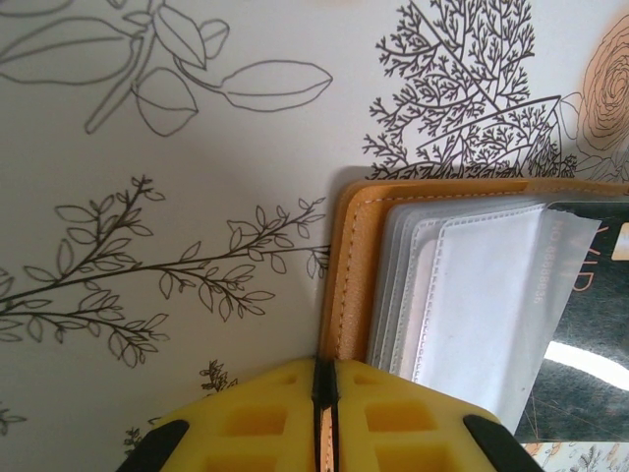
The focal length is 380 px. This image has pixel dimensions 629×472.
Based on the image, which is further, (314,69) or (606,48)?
(606,48)

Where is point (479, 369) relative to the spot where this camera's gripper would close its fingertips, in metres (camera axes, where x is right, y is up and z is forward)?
(0.043, -0.002, 0.011)

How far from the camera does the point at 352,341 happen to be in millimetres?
90

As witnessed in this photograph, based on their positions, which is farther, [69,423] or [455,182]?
[455,182]

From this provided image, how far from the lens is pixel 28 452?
0.221 ft

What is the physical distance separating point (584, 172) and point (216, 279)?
0.389 ft

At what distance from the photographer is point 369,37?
7.1 centimetres

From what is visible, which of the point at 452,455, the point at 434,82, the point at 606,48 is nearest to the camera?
the point at 452,455

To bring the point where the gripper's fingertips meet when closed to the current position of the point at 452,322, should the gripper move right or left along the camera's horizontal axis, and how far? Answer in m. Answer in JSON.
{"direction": "right", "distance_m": 0.030}

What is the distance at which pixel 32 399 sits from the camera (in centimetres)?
6.4

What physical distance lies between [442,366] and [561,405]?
0.059m

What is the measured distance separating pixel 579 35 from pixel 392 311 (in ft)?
0.284

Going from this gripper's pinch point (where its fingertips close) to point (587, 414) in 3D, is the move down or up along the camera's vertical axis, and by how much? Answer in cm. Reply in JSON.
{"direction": "down", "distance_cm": 2.4}

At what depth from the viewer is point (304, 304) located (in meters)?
0.085

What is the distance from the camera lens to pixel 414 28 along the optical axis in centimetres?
7.5

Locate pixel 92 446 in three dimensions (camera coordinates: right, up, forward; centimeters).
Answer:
(-4.3, -4.0, 7.3)

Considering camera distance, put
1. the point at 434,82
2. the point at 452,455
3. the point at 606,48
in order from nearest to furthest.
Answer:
1. the point at 452,455
2. the point at 434,82
3. the point at 606,48

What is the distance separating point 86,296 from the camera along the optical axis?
0.206 feet

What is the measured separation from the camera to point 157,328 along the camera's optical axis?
0.071 metres

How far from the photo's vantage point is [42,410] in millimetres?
66

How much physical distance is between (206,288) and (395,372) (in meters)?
0.048

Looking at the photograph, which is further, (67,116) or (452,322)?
(452,322)

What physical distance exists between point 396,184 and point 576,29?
66mm

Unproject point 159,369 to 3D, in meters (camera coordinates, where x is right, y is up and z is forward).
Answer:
(-0.031, -0.026, 0.074)

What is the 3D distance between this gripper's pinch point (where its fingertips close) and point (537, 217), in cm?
6.6

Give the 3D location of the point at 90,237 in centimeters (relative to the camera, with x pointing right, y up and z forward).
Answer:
(-3.6, 0.0, 6.0)
